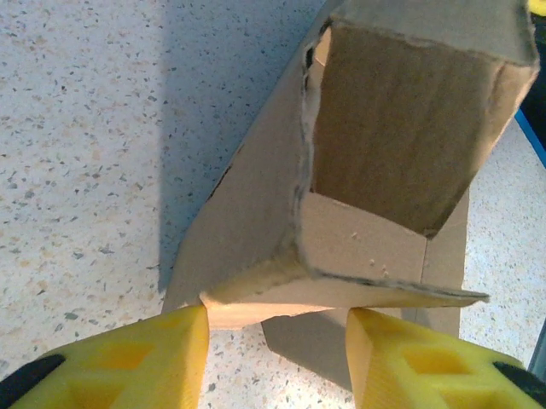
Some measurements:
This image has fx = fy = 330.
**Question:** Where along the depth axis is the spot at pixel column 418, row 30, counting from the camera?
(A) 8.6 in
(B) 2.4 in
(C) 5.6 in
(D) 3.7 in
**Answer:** (B) 2.4 in

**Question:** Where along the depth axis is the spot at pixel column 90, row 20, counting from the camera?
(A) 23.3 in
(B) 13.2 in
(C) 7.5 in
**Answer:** (C) 7.5 in

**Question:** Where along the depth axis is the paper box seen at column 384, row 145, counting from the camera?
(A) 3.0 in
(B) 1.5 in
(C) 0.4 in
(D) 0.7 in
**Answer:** (A) 3.0 in

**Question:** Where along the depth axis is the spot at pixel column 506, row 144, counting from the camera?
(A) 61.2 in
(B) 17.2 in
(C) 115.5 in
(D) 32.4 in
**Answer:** (B) 17.2 in

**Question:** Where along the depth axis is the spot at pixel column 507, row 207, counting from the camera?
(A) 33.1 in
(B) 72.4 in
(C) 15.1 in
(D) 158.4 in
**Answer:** (C) 15.1 in

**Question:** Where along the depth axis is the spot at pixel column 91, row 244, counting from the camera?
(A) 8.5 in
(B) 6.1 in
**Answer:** (B) 6.1 in

